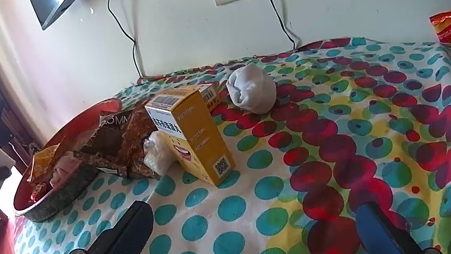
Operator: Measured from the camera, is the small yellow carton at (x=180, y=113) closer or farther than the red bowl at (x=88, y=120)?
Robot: closer
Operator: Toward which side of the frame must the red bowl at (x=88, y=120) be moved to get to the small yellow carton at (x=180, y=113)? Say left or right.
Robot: right
